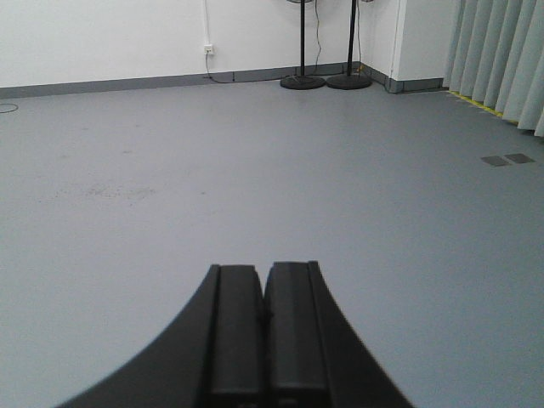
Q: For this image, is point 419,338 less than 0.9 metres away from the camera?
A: no
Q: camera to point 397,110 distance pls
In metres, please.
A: 2.88
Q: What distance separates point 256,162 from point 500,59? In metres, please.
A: 1.68
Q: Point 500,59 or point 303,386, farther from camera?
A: point 500,59
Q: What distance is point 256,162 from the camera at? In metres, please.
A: 2.21
